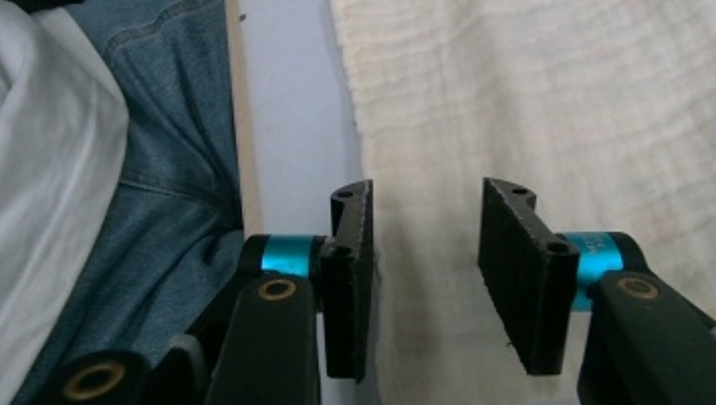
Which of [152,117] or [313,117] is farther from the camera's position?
[152,117]

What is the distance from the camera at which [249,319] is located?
0.207 feet

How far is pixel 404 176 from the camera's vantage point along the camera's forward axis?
11.8 cm

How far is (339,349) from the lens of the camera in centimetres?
7.4

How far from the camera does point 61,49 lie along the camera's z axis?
0.856ft

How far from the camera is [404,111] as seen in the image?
13.1 cm

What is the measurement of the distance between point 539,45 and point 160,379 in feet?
0.43

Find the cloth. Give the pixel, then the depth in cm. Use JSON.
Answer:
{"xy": [610, 91], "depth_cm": 12.0}

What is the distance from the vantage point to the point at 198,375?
0.207 feet

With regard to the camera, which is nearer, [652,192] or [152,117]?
[652,192]

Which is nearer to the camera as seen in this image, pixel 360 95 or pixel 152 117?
pixel 360 95

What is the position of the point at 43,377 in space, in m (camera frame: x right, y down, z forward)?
(-0.138, 0.077, 0.200)

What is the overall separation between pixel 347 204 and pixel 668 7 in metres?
0.12

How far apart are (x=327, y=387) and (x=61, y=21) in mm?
335

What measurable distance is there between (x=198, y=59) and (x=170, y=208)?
102mm

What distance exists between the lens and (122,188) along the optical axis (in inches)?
9.59

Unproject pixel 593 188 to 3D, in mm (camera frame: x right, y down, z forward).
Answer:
(61, -4, 109)

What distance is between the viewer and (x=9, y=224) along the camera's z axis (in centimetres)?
19.8
